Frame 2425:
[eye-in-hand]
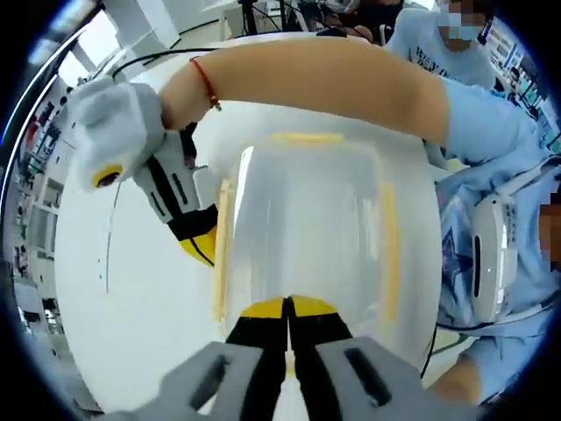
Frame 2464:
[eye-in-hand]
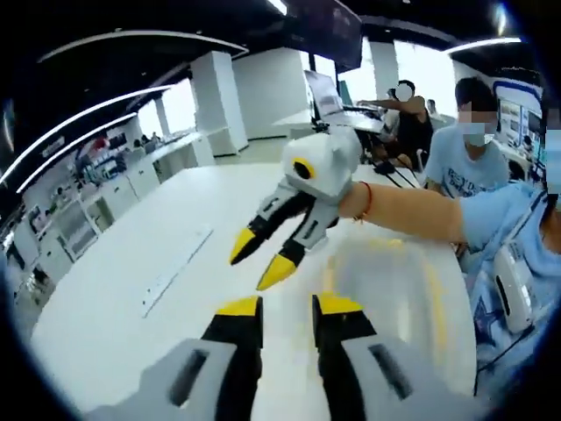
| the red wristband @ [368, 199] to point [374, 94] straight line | 4624mm. |
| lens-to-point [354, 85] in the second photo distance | 3429mm. |
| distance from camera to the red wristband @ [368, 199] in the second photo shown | 248mm. |
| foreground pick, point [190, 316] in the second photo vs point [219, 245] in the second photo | Point [190, 316] in the second photo. |
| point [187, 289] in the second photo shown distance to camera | 292mm. |
